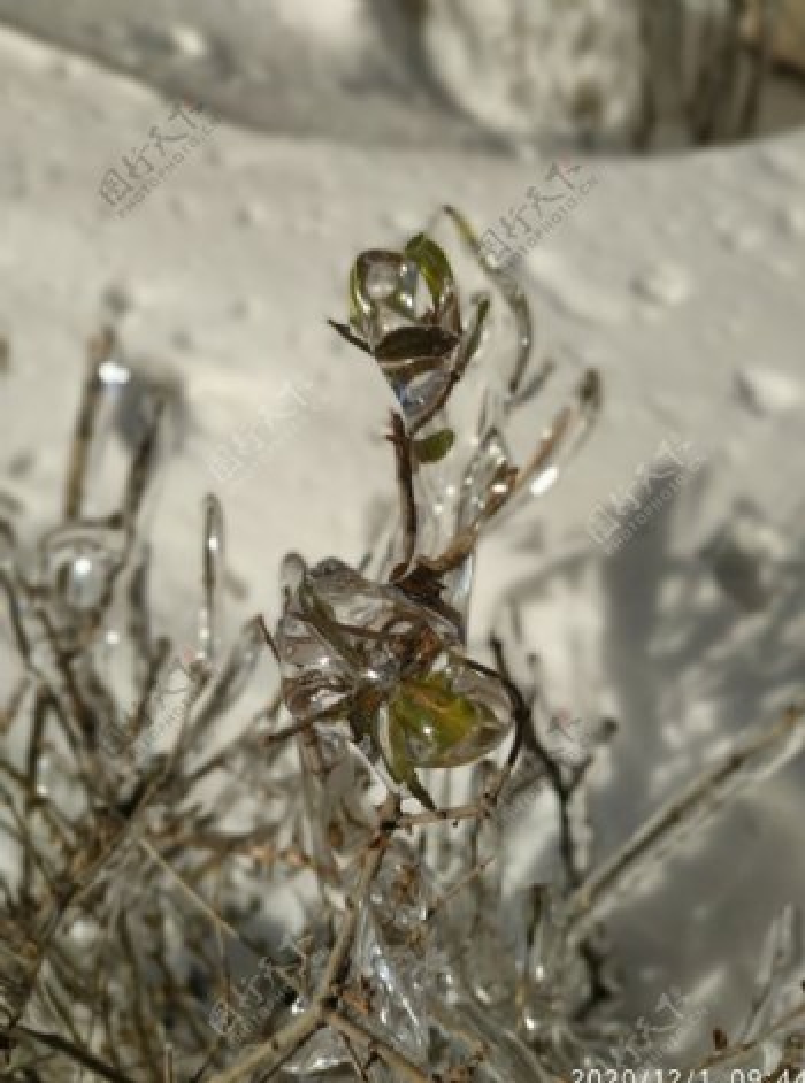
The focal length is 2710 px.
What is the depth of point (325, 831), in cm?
60.4
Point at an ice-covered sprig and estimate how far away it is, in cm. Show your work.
Pixel: (431, 387)
Edges: (445, 212), (463, 608)
Size in the image = √((463 − 445)² + (608 − 212)²) = 396 px
True size ≈ 8.0 cm
Distance = focal length × true size / size in the image = 2710 × 8.0 / 396 = 54.7 cm
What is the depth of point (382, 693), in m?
0.49
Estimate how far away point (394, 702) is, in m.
0.49
